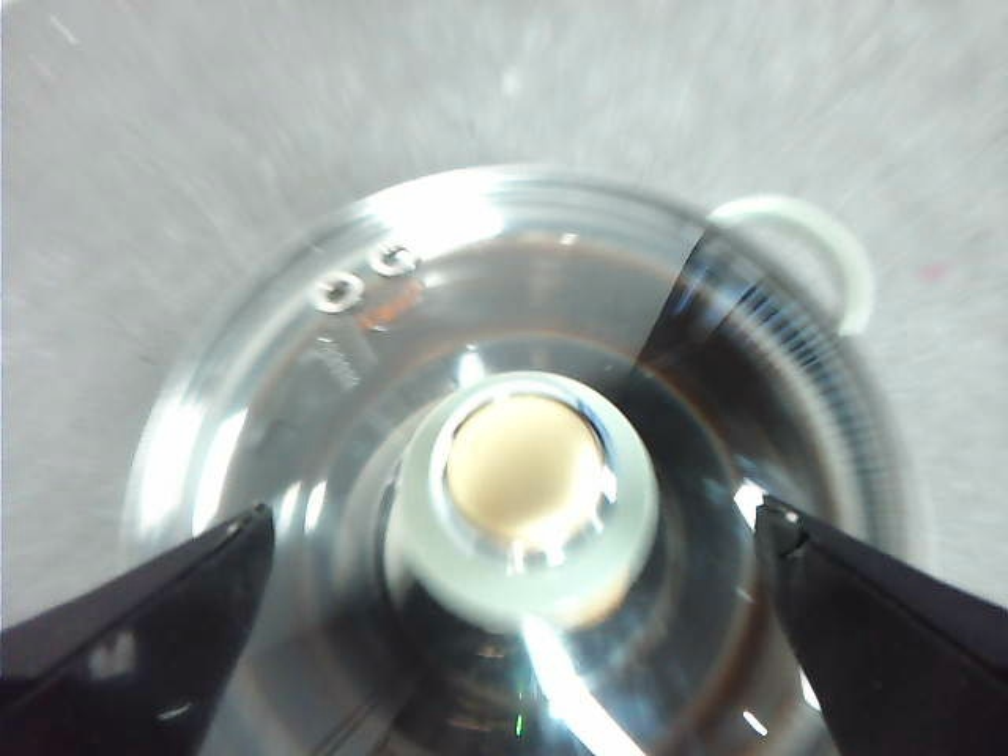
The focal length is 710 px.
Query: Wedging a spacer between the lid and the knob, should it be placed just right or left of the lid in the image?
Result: right
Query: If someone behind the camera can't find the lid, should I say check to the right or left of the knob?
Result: left
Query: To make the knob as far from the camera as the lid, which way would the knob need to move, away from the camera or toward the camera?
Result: away from the camera
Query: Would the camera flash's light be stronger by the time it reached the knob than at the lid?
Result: yes
